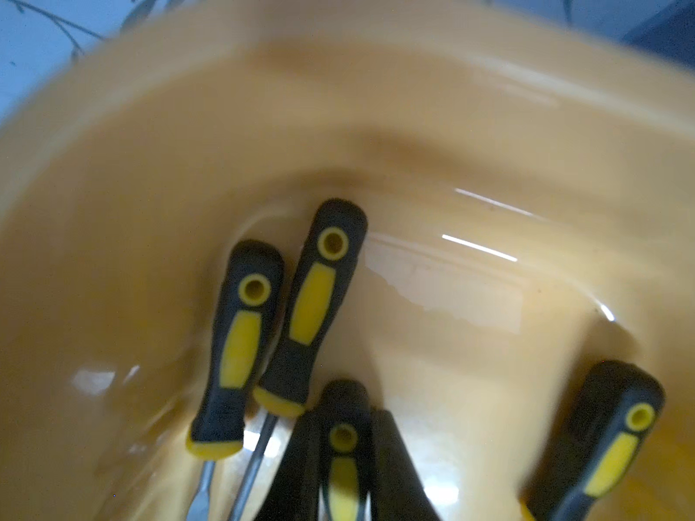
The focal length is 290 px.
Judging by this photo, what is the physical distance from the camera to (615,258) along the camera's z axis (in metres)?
0.081

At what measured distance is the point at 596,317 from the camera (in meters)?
0.092

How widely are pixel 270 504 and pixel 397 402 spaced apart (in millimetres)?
53

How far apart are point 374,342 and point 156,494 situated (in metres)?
0.090

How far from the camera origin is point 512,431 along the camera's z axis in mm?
101

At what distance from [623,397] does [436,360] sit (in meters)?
0.051

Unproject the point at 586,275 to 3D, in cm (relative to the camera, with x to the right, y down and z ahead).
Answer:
(7.0, 0.4, 8.7)

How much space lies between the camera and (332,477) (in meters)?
0.066

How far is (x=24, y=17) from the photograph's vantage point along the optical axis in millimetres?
84

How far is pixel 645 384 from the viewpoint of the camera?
0.084 m

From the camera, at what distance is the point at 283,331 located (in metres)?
0.087

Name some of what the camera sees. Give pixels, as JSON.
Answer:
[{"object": "box floor", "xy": [444, 135]}]

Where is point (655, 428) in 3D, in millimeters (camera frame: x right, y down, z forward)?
(101, 52, 98)

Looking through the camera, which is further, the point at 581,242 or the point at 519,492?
the point at 519,492

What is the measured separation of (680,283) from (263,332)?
0.114 m

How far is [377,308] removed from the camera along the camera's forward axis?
94 mm
